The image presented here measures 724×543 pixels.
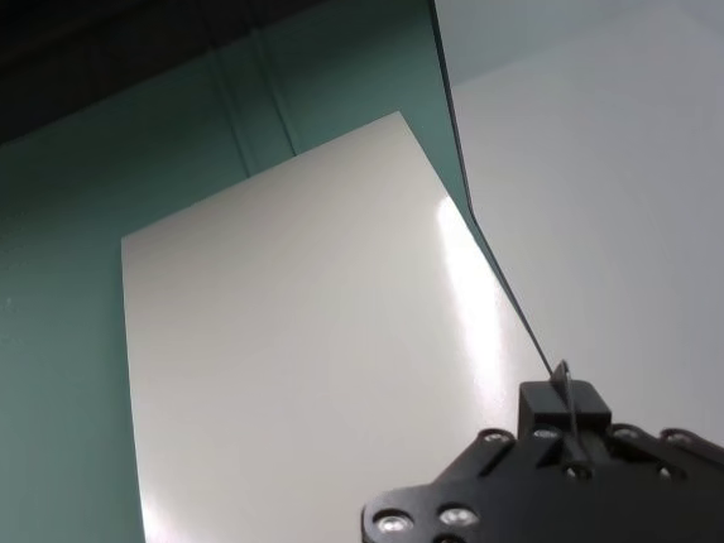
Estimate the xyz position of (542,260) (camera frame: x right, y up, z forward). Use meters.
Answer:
(0.208, 0.012, 0.880)

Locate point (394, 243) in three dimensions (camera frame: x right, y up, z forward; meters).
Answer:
(0.075, 0.065, 1.740)

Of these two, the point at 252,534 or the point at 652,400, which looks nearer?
the point at 652,400

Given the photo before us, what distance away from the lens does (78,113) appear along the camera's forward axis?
93.22 inches

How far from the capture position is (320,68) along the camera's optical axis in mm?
2216

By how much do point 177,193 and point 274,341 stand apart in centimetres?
68.0

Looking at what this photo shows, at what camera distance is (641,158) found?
0.710m

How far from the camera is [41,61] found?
98.75 inches

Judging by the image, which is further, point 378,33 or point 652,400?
point 378,33

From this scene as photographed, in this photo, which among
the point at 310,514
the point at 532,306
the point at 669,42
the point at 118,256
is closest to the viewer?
the point at 669,42

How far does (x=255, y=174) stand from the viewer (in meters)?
2.110

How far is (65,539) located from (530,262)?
137.1cm

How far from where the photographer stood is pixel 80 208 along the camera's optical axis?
86.75 inches

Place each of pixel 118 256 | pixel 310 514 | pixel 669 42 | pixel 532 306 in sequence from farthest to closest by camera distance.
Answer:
1. pixel 118 256
2. pixel 310 514
3. pixel 532 306
4. pixel 669 42

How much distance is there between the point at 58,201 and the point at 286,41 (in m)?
0.814

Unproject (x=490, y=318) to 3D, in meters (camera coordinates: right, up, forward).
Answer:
(0.260, -0.096, 1.538)

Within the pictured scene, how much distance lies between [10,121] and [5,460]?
1091 mm

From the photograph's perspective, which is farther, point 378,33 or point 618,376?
point 378,33

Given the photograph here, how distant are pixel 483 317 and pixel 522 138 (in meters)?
0.829

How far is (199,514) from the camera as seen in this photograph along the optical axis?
57.95 inches

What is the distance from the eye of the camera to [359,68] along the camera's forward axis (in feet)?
7.160

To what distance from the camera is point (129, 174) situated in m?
2.214

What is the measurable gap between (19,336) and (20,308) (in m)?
0.084
